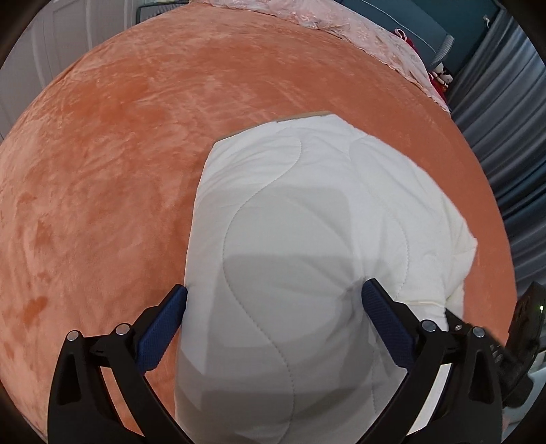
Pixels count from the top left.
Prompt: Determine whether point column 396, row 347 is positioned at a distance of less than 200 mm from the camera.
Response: Yes

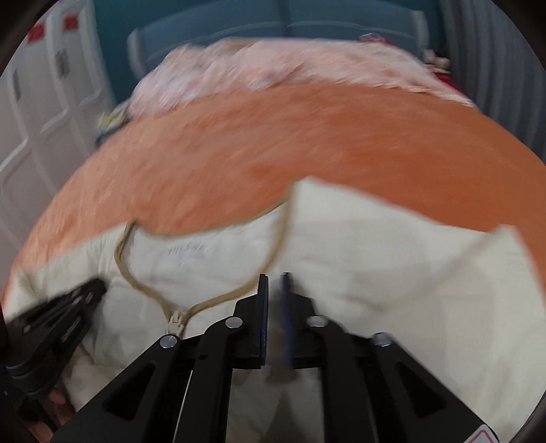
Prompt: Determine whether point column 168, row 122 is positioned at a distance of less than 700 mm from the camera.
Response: Yes

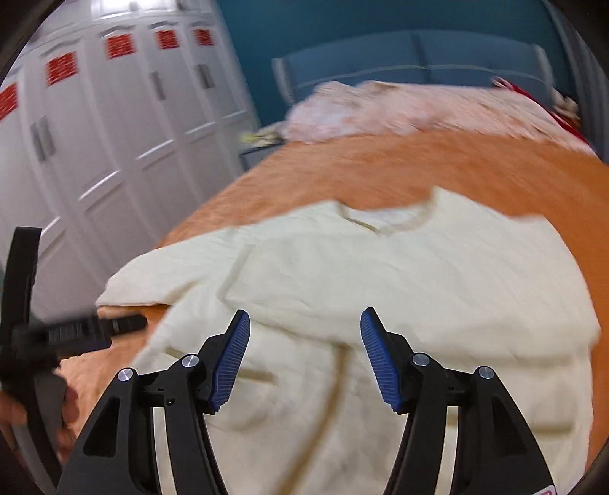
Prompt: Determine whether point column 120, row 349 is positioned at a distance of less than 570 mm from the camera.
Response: Yes

